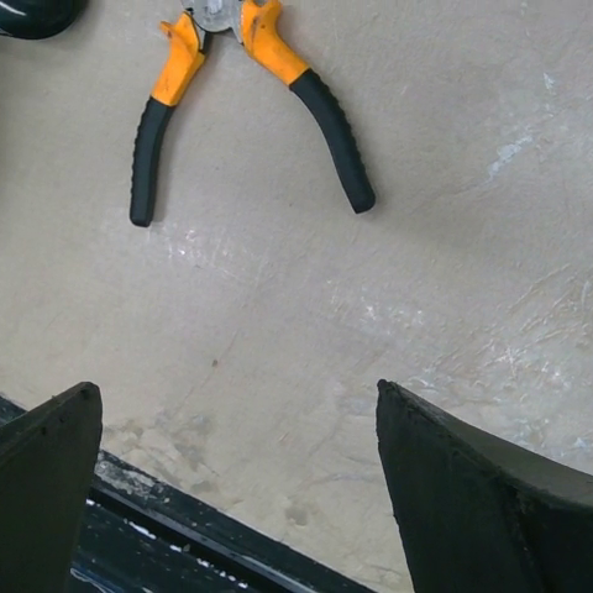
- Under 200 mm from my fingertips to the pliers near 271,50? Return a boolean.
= true
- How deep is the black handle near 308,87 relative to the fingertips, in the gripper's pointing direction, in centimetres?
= 12.3
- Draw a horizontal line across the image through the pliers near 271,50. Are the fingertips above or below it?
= below
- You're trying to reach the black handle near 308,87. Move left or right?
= right
